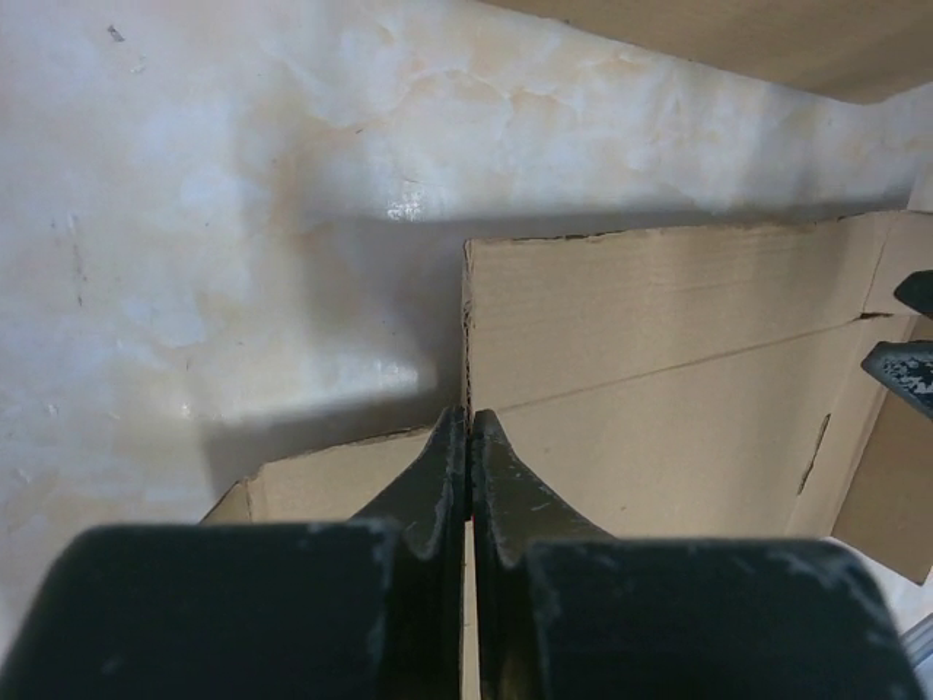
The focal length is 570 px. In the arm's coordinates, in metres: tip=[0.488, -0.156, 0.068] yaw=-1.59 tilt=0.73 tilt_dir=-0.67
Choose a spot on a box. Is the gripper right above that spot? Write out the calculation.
Box: at (843, 50)
Where the gripper would land: (409, 370)
Offset right in the image ≈ 0.155 m
Offset up in the image ≈ 0.104 m
Image right, in the arm's axes = (cos(yaw), sin(yaw)) = (cos(-1.59), sin(-1.59)) = (-0.019, -1.000)
Image up, in the arm's axes = (-sin(yaw), cos(yaw)) = (1.000, -0.019)
Move = offset right * image right + offset up * image up = 0.155 * (-0.019, -1.000) + 0.104 * (1.000, -0.019) = (0.101, -0.157) m
Goal = tip + move = (0.488, -0.156) + (0.101, -0.157) = (0.589, -0.313) m
Length of the move = sqrt(0.101^2 + (-0.157)^2) = 0.187 m
Lined up (within 0.02 m)? 0.187 >= 0.02, so no
